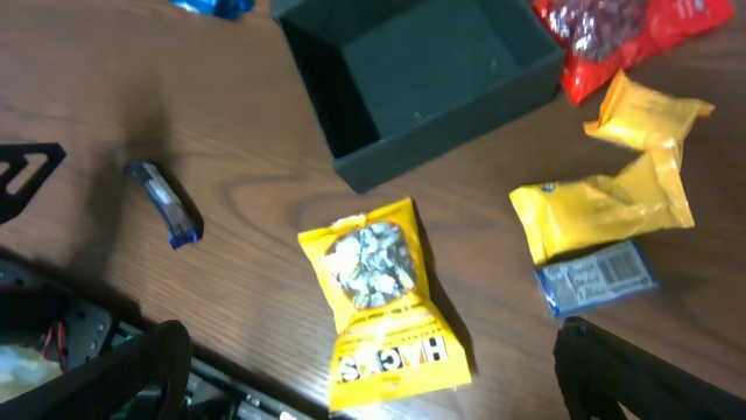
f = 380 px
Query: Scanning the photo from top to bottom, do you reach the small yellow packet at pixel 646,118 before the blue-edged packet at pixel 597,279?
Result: yes
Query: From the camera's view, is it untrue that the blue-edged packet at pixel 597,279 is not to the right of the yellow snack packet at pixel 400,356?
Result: yes
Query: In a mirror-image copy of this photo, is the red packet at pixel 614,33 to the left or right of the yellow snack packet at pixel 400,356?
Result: left
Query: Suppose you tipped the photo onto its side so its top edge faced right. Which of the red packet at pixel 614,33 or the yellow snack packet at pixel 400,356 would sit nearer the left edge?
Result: the yellow snack packet
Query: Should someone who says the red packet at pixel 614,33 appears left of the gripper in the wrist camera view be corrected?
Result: yes
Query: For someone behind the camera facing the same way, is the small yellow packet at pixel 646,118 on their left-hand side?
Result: no
